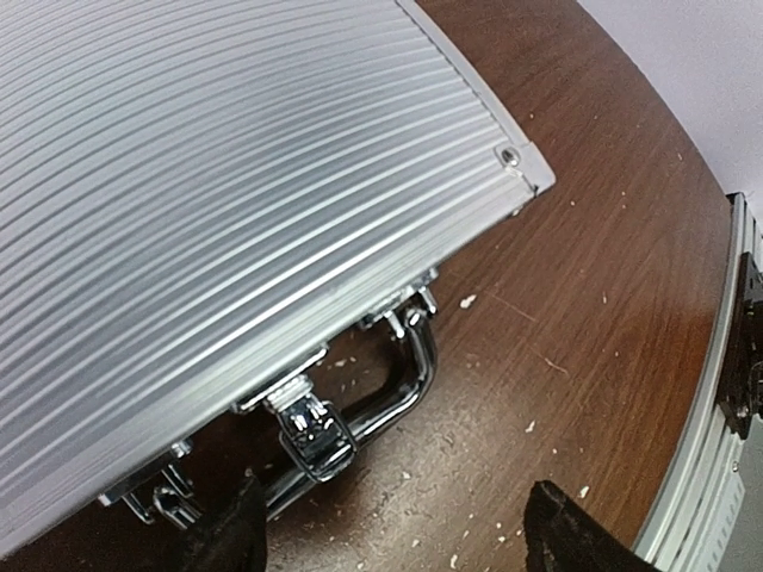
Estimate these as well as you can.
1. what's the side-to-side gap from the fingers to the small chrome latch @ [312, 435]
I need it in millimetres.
24 millimetres to the left
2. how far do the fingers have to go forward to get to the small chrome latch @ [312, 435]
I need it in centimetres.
2.1 centimetres
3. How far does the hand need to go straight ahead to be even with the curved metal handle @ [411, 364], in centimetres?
5.5 centimetres
